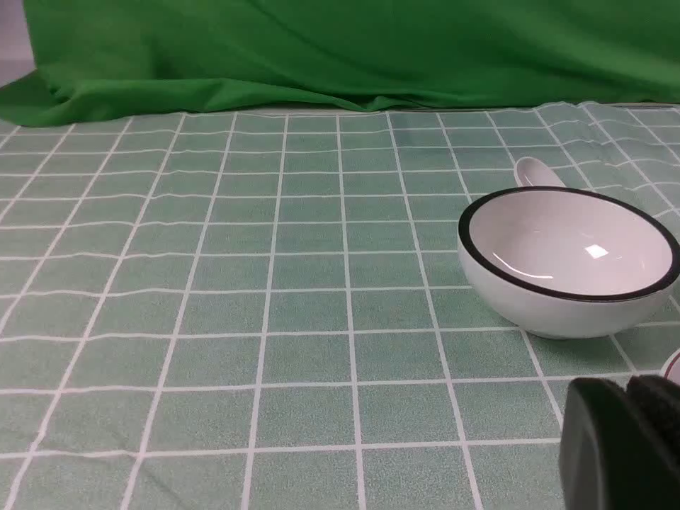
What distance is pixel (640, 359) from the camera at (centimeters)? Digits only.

33.7

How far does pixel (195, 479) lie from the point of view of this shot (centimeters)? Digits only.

28.0

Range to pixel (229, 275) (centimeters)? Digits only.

40.2

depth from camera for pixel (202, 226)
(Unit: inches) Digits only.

17.7

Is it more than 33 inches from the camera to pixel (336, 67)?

no

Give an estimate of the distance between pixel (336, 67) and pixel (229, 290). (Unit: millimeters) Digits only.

308

